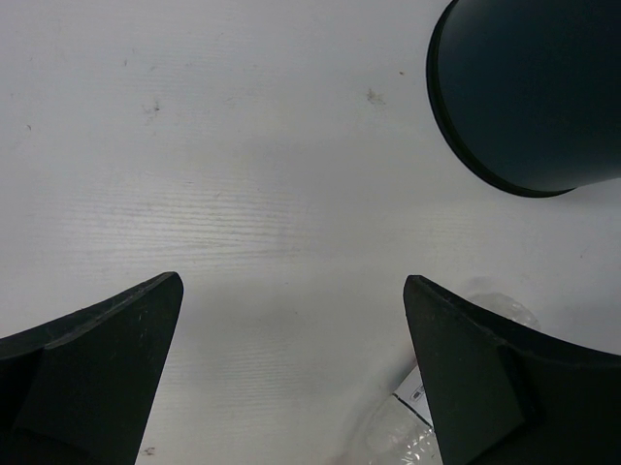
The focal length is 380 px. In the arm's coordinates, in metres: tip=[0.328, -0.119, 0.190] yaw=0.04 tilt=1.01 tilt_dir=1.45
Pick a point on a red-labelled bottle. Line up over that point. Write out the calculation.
Red-labelled bottle: pixel (417, 418)
Going straight down, the gripper lands at: (250, 279)
Offset right in the image ≈ 0.122 m
Offset up in the image ≈ -0.104 m
Image right, in the arm's axes = (cos(yaw), sin(yaw)) = (cos(0.04), sin(0.04)) = (0.999, 0.040)
Image up, in the arm's axes = (-sin(yaw), cos(yaw)) = (-0.040, 0.999)
Move = offset right × image right + offset up × image up = 0.122 × (0.999, 0.040) + (-0.104) × (-0.040, 0.999) = (0.126, -0.099) m
Target = tip + move = (0.328, -0.119) + (0.126, -0.099) = (0.454, -0.218) m
Length of the move = √(0.126² + (-0.099)²) = 0.160 m
Lined up already (within 0.02 m)? 0.160 ≥ 0.02, so no
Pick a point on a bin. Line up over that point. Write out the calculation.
Bin: pixel (534, 97)
Going straight down, the gripper lands at: (250, 279)
Offset right in the image ≈ 0.191 m
Offset up in the image ≈ 0.132 m
Image right, in the arm's axes = (cos(yaw), sin(yaw)) = (cos(0.04), sin(0.04)) = (0.999, 0.040)
Image up, in the arm's axes = (-sin(yaw), cos(yaw)) = (-0.040, 0.999)
Move = offset right × image right + offset up × image up = 0.191 × (0.999, 0.040) + 0.132 × (-0.040, 0.999) = (0.186, 0.140) m
Target = tip + move = (0.328, -0.119) + (0.186, 0.140) = (0.514, 0.021) m
Length of the move = √(0.186² + 0.140²) = 0.233 m
Lined up already (within 0.02 m)? 0.233 ≥ 0.02, so no
